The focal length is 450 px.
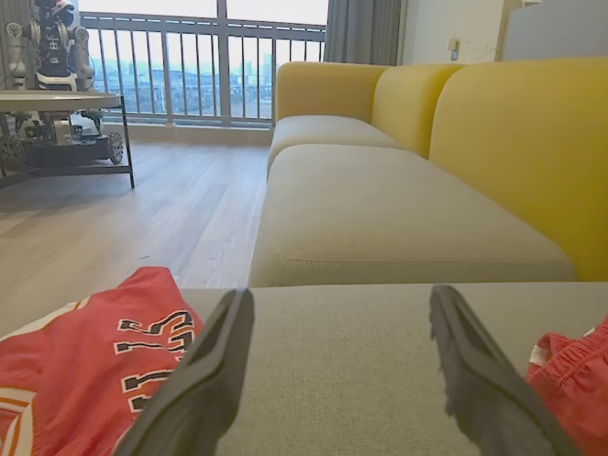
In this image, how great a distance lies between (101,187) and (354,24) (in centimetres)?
236.1

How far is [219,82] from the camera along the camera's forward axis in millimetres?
4018

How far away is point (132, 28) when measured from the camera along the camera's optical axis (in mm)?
3901

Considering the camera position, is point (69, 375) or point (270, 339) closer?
point (69, 375)

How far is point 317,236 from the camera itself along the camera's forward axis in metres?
0.771

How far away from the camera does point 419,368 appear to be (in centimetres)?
36.4

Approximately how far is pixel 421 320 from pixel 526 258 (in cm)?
40.3

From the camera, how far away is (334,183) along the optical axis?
1085 millimetres

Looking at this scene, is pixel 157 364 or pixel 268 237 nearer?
pixel 157 364

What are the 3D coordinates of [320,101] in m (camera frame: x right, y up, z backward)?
(0.116, 0.824, -3.001)

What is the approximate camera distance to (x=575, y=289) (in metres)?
0.526

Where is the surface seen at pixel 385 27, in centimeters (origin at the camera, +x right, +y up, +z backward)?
(65.7, 159.8, -364.0)

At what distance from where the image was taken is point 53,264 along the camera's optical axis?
1515 mm

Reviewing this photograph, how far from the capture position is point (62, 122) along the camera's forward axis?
290.9 centimetres

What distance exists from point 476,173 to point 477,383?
1.315 meters

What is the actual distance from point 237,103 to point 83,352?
3.967 metres

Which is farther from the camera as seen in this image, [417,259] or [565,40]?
[565,40]
